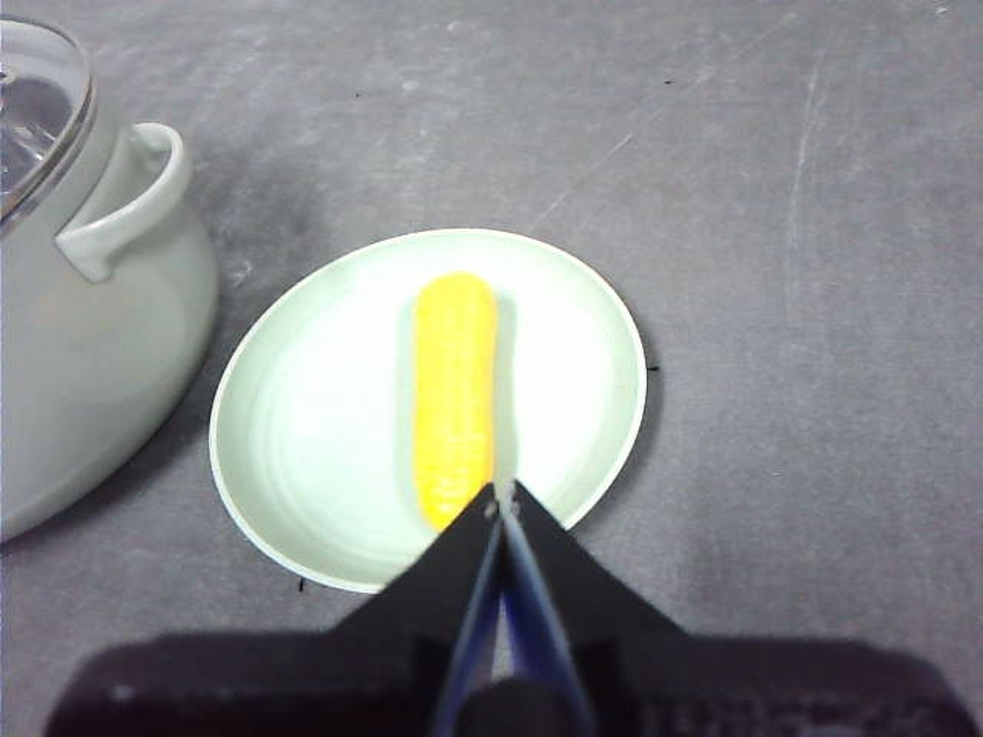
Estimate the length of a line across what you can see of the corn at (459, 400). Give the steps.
Physical span ~ 3.4 cm
Opposite edges: (416, 400), (492, 401)
Apparent span = sqrt((492 - 416)**2 + (401 - 400)**2) = 76 px
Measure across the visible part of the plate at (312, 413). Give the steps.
Physical span ~ 20.0 cm
Opposite edges: (212, 471), (637, 331)
Apparent span = sqrt((637 - 212)**2 + (471 - 331)**2) = 447 px
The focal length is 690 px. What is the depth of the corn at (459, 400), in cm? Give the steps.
Distance = focal length * physical span / apparent span = 690 * 3.4 / 76 = 30.9 cm
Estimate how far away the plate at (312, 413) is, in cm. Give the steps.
Distance = focal length * physical span / apparent span = 690 * 20.0 / 447 = 30.9 cm
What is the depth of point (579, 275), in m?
0.350
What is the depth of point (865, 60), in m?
0.467
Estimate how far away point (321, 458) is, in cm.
32.6
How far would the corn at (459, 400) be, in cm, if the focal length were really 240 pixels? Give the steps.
Distance = focal length * physical span / apparent span = 240 * 3.4 / 76 = 10.7 cm
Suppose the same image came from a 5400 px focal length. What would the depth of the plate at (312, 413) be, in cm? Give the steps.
Distance = focal length * physical span / apparent span = 5400 * 20.0 / 447 = 241.6 cm
